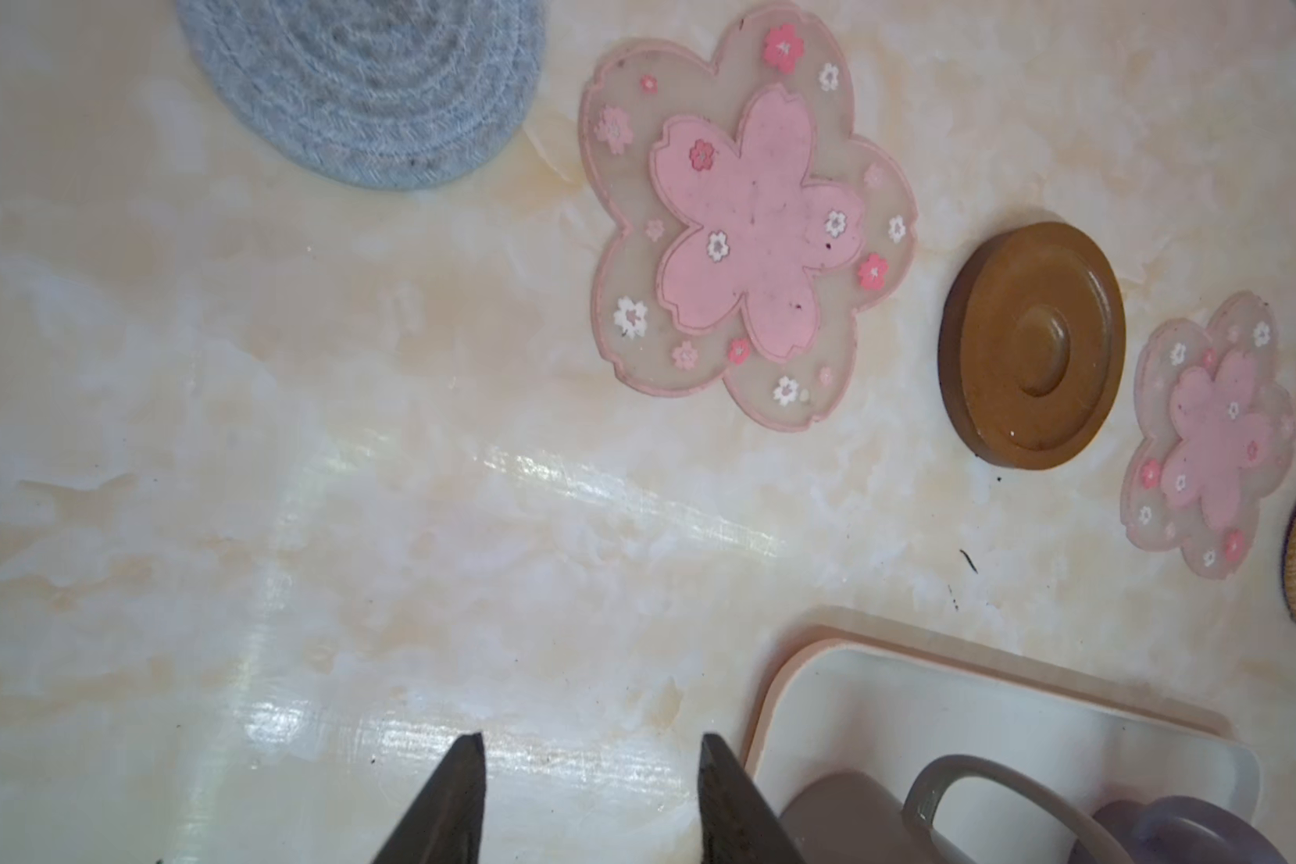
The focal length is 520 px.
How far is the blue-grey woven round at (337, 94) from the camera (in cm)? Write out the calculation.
Actual size ≈ 9.5 cm
Opposite edges: (219, 94), (533, 94)
Size in the image = 533 - 219 = 314 px
Distance from the camera = focal length × actual size / size in the image = 520 × 9.5 / 314 = 15.7 cm
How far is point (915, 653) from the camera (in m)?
0.254
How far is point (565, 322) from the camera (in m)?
0.194
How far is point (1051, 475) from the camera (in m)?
0.273
